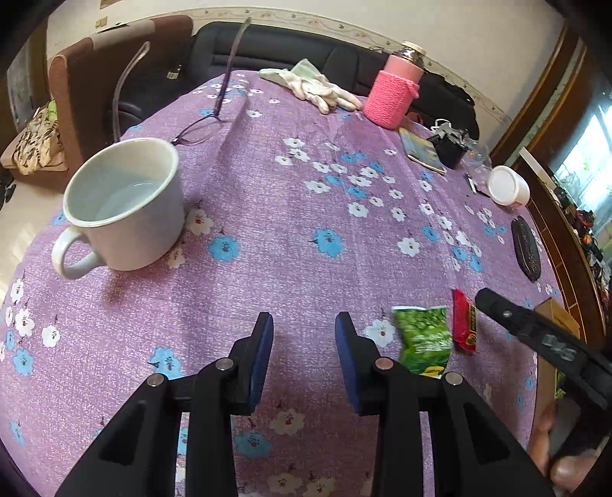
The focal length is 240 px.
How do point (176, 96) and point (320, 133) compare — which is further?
point (176, 96)

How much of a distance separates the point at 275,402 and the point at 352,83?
4.523ft

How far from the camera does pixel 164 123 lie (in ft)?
0.754

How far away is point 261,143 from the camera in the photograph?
256 millimetres

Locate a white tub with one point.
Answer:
[507,187]

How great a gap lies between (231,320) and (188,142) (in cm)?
20.2

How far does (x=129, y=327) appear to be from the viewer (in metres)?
0.120

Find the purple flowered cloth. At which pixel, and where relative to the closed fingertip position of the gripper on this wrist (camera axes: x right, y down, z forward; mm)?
[290, 229], offset (-11, -58, 67)

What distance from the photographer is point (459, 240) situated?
0.816 feet

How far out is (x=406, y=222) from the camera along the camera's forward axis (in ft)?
0.785

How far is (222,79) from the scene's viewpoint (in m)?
0.347

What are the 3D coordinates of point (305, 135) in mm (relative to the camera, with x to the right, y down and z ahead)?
(2, -167, 292)

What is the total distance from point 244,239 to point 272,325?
8.6 centimetres

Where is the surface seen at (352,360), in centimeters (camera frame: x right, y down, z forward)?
(1.9, 4.0, 8.4)

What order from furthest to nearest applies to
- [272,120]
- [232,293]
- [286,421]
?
1. [272,120]
2. [232,293]
3. [286,421]

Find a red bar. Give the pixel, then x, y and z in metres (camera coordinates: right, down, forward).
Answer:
(464,321), at (0.148, 0.060, 0.176)

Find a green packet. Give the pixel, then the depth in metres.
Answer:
(422, 340), 0.149 metres

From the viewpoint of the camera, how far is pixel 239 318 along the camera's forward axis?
0.148 m

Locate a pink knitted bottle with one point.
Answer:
(393, 92)

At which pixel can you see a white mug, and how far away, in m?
[122,207], 0.141 m

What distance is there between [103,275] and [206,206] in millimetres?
104

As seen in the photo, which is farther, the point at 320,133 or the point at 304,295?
the point at 320,133

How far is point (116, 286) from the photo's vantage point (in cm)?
13.1
